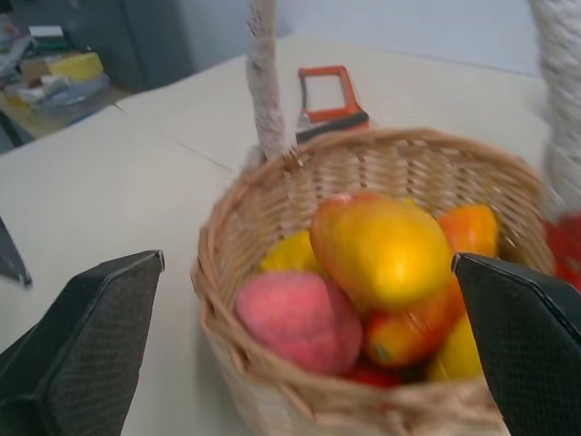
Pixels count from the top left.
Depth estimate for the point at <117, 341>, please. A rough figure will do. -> About 7 cm.
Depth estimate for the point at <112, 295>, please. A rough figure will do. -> About 7 cm.
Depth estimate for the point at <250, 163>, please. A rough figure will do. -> About 27 cm.
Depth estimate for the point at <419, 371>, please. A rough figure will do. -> About 20 cm.
